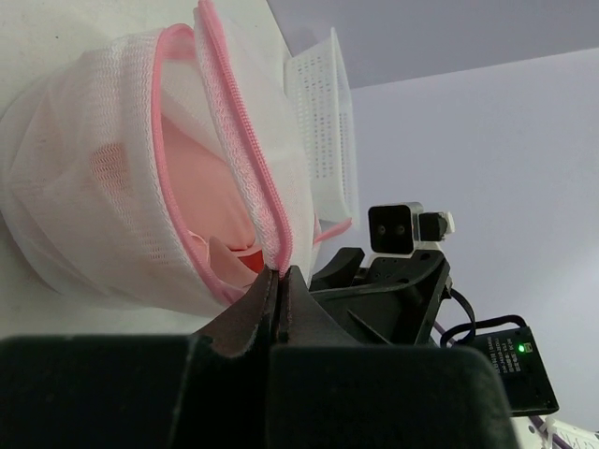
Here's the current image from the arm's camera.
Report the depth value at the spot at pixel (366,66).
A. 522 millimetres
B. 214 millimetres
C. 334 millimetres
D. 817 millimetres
D
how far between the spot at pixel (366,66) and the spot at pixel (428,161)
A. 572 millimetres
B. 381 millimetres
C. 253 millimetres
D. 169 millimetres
C
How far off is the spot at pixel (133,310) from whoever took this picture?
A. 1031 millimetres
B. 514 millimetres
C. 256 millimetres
C
